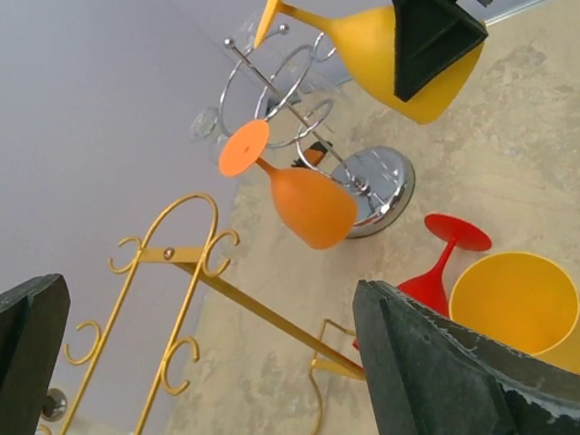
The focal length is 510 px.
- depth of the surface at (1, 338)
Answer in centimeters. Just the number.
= 10.2
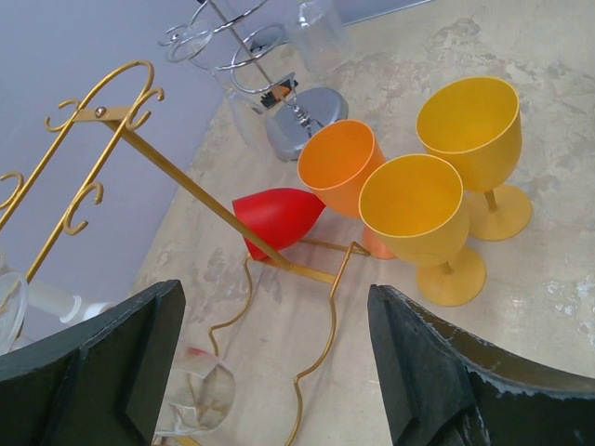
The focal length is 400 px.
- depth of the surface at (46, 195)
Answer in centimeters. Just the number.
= 61.2
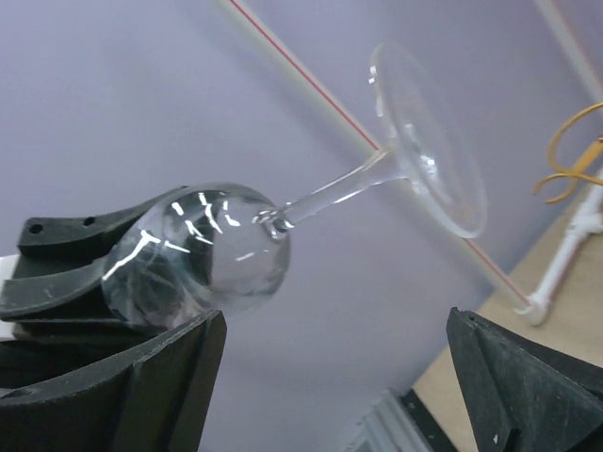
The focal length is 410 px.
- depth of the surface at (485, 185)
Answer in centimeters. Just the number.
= 71.7
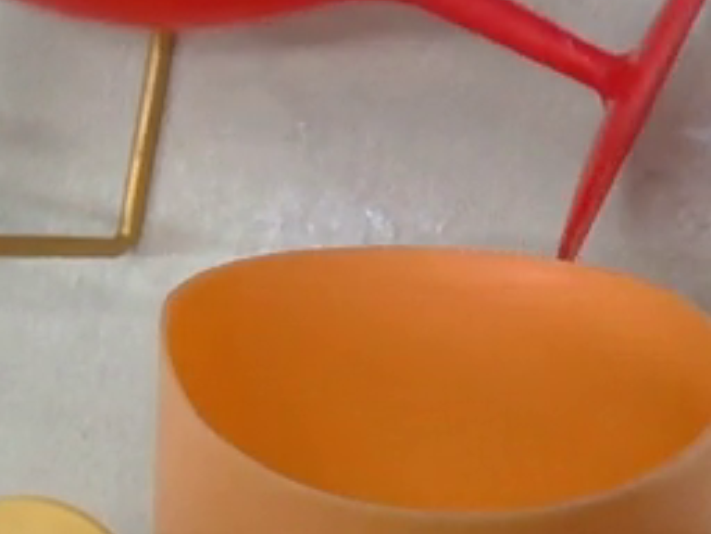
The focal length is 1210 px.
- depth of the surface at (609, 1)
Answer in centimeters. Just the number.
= 25.6
